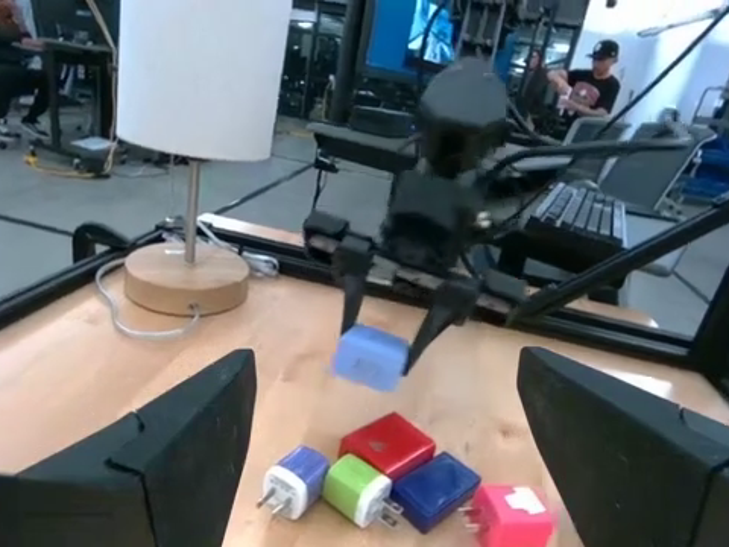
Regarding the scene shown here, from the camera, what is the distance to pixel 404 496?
325 mm

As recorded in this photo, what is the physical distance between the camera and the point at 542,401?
9.7cm

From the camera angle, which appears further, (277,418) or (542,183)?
(542,183)

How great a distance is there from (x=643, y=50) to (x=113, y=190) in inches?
177.38

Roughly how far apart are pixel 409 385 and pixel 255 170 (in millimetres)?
4844

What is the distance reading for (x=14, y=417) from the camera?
338mm

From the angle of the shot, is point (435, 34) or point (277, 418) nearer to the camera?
point (277, 418)

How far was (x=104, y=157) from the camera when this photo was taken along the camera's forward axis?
4.051 metres

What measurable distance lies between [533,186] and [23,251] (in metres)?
2.637

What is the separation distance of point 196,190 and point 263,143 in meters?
0.096

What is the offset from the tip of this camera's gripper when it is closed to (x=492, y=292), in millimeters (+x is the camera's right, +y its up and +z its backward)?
(89, 6, -257)

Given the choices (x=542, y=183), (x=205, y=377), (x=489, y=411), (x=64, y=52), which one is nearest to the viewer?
(x=205, y=377)

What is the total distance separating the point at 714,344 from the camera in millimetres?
597

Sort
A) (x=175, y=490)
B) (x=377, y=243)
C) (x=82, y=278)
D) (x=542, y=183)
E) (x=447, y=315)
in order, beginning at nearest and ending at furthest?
(x=175, y=490) → (x=447, y=315) → (x=377, y=243) → (x=82, y=278) → (x=542, y=183)

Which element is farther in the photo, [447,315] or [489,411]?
[489,411]

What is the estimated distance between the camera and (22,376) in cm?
37.9

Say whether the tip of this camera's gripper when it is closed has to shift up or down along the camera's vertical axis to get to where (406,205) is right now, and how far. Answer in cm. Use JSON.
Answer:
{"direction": "up", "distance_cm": 6.8}

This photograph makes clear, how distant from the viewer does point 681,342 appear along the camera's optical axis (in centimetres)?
64.4

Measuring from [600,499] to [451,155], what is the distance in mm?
320

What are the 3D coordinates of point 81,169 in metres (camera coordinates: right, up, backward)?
(-2.368, 0.871, -3.979)

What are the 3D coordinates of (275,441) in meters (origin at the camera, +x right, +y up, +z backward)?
(-0.068, -0.127, -0.369)

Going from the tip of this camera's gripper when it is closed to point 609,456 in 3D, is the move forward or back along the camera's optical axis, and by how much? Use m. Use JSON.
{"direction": "back", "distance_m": 0.032}

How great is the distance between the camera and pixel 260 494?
32.1 cm

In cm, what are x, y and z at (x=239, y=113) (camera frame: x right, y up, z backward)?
(-11.9, 15.1, -46.0)

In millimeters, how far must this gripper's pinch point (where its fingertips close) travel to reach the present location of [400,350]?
243

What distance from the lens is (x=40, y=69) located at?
4.023 m

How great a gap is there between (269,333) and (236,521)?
0.235m
